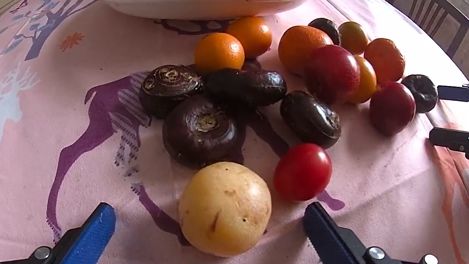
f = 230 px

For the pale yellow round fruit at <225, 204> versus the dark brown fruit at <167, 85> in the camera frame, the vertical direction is down.
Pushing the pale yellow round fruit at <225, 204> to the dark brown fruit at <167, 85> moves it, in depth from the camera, farther
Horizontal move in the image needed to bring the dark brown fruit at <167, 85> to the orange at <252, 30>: right.
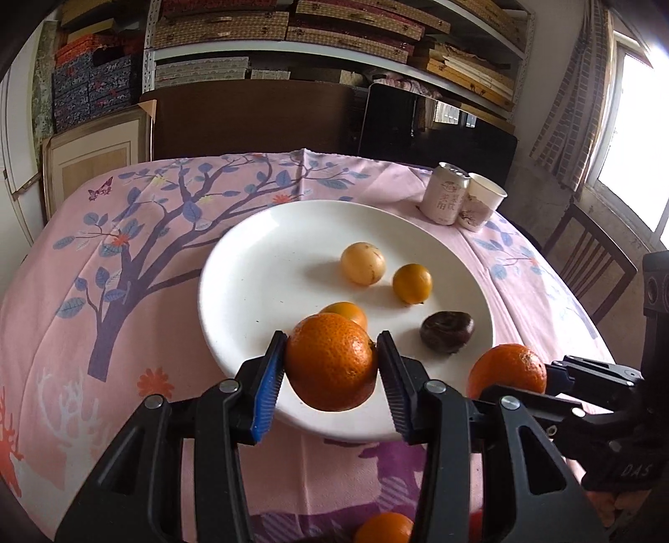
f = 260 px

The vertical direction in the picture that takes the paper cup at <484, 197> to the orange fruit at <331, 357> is down.
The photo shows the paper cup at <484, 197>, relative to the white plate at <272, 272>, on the right.
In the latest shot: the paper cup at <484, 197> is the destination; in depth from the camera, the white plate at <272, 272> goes farther
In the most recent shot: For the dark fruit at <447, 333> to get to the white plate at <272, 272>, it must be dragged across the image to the left.
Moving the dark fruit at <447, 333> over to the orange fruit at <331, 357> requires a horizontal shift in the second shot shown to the left.
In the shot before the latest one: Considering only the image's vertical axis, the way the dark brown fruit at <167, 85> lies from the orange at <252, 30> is down.
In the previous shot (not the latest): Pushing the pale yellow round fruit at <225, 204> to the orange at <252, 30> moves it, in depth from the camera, farther
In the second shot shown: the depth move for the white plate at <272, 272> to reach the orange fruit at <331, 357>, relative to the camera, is closer
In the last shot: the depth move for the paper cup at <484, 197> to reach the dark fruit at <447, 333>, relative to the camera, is closer
